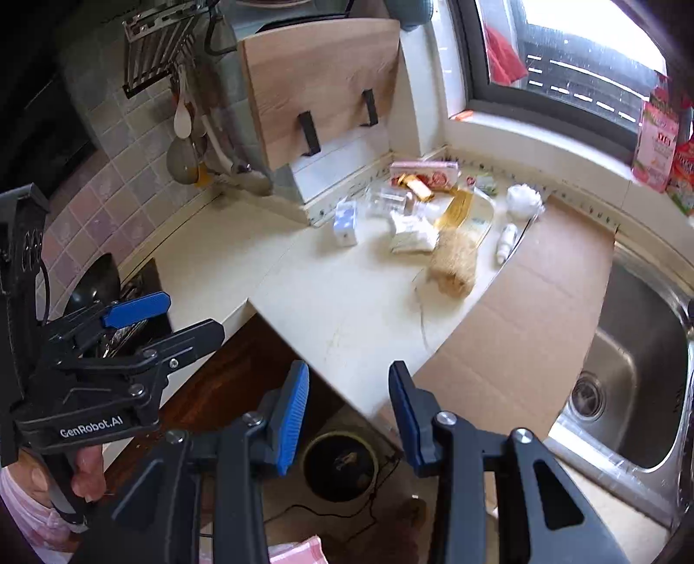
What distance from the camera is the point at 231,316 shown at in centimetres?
41.2

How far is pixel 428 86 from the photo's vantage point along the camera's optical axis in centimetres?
40.8

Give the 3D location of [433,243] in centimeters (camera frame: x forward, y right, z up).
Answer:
(36.8, 12.5, 8.0)

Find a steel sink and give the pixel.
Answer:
(638,382)

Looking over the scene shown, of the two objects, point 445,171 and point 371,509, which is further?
point 371,509

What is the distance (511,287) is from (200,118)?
0.634 metres

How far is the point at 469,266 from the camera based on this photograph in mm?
307

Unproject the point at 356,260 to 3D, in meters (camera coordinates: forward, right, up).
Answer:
(0.410, 0.016, 0.058)

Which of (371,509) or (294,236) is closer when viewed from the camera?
(294,236)

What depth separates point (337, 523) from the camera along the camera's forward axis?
0.710 m

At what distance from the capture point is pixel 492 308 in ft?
0.958

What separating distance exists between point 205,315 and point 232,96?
40.8 centimetres

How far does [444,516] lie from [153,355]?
12.4 cm

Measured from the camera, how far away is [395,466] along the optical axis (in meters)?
0.801

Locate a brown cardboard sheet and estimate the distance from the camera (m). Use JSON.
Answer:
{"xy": [533, 321], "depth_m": 0.265}

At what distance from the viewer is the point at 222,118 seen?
1.329 feet

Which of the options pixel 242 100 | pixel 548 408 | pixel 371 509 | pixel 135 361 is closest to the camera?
pixel 135 361

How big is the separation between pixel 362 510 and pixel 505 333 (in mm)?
861

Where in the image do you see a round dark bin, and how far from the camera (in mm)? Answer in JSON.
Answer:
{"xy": [341, 467], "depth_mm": 830}

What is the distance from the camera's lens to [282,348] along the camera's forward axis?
549 millimetres
